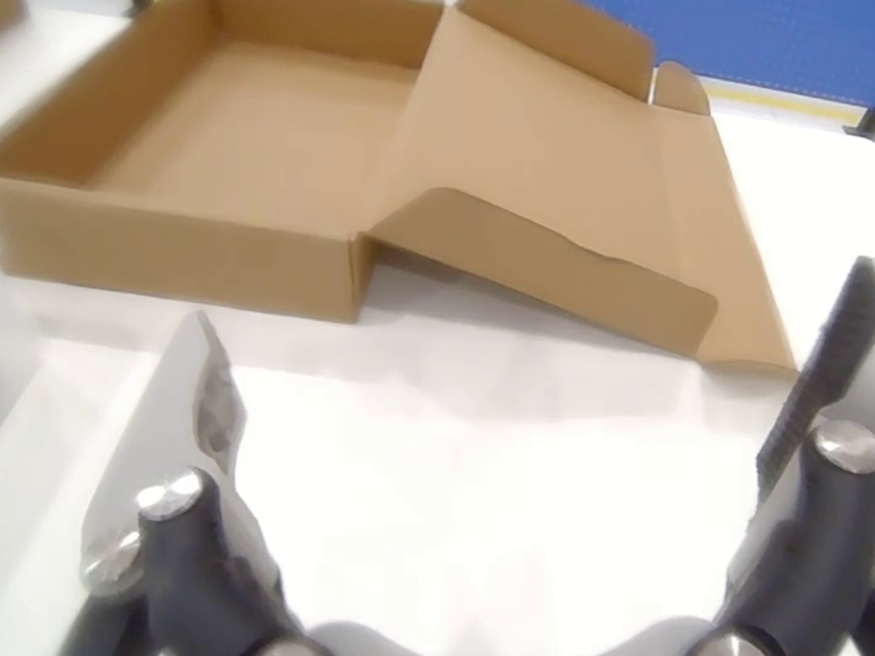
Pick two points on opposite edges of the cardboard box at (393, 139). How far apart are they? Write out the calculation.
Actual span ≈ 49.0 cm
Opposite edges: (47, 99), (730, 179)
Span in pixels = √((730 − 47)² + (179 − 99)²) = 688 px
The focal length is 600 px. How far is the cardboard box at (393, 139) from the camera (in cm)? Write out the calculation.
Depth = focal length × actual span ÷ span in pixels = 600 × 49.0 ÷ 688 = 42.7 cm
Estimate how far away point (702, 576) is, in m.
0.271
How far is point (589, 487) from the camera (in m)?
0.294
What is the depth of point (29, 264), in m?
0.322
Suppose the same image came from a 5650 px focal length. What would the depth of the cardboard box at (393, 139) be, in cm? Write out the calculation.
Depth = focal length × actual span ÷ span in pixels = 5650 × 49.0 ÷ 688 = 402.4 cm
